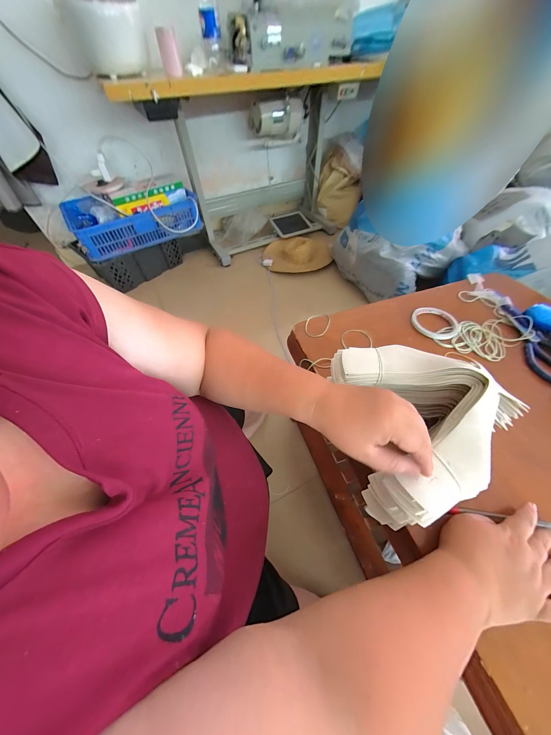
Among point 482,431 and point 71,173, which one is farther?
point 71,173

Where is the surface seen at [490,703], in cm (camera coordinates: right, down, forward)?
(21.4, 33.5, 24.3)

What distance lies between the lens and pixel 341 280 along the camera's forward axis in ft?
4.232

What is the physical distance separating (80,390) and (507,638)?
1.569ft

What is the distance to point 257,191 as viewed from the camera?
1.623 m

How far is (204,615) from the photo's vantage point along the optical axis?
0.565 feet

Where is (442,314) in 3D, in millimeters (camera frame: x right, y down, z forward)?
(374, -118, 544)

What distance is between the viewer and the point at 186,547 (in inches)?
7.19

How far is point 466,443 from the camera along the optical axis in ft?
0.894

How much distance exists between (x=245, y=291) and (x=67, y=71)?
1.047m

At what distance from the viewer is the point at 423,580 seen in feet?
0.746

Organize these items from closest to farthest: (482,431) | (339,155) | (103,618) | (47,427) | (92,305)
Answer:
(103,618), (47,427), (92,305), (482,431), (339,155)

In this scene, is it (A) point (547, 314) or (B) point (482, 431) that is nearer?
(B) point (482, 431)

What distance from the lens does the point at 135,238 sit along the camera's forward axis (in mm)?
1149

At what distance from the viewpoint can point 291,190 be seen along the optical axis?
1634 millimetres

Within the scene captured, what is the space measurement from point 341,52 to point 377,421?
1.631 meters

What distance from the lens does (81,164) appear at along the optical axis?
3.614 ft

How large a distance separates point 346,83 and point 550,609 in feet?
5.459

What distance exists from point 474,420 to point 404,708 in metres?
0.248

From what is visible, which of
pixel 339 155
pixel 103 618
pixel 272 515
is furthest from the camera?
pixel 339 155

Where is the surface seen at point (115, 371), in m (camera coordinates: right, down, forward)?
(-0.134, 0.004, 0.204)

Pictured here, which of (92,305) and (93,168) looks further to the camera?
(93,168)

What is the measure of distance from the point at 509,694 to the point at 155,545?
0.368 metres
